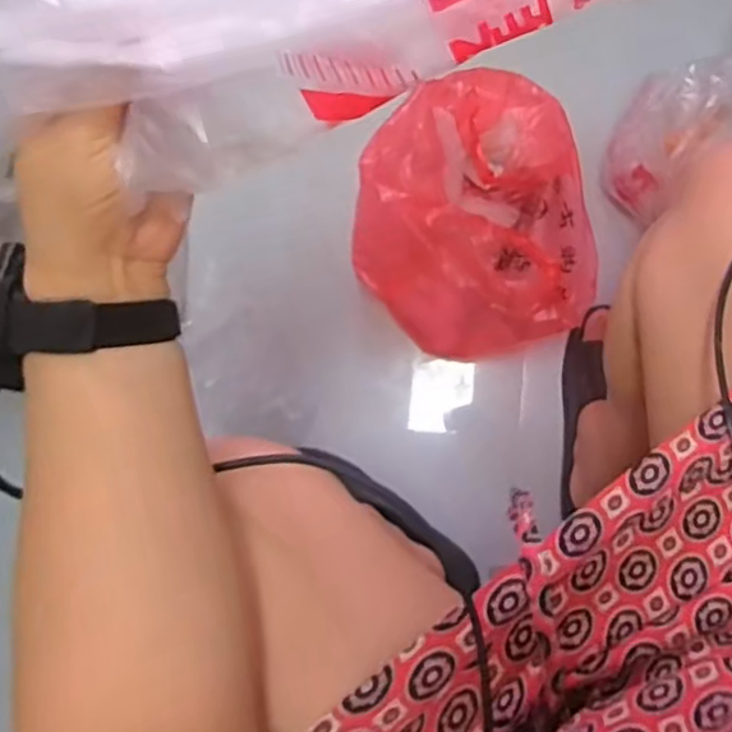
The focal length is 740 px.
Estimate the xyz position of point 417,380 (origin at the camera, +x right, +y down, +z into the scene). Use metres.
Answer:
(0.073, 0.009, 1.004)

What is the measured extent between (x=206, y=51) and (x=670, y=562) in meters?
0.40

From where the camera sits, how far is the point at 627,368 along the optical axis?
61.3 cm

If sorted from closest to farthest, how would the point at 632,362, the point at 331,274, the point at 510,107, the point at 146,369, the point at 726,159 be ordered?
the point at 146,369
the point at 726,159
the point at 632,362
the point at 510,107
the point at 331,274

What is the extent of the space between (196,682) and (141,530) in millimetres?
65

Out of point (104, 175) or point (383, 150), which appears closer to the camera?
point (104, 175)

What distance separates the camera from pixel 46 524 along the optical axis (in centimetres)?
35.6

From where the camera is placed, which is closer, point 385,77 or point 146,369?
point 385,77

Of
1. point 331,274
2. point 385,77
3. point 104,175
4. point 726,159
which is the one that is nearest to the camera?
point 385,77

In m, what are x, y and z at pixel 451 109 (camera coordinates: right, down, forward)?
(0.096, -0.290, 0.790)

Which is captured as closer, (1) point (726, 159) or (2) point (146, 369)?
(2) point (146, 369)

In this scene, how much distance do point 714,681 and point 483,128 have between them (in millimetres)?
610

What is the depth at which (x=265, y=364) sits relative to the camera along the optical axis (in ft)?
2.99

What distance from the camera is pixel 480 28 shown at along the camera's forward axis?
0.25 meters

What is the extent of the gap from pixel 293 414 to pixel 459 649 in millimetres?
513

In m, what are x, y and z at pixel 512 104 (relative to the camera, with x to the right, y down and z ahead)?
(0.172, -0.309, 0.817)

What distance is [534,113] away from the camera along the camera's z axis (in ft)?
2.67

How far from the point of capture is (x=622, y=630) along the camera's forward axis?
0.46m

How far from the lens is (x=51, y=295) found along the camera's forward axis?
0.35m

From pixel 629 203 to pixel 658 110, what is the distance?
0.12 m

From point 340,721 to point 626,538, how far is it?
0.634 ft

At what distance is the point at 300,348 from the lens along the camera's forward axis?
3.099 ft

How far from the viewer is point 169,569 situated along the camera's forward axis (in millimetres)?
363
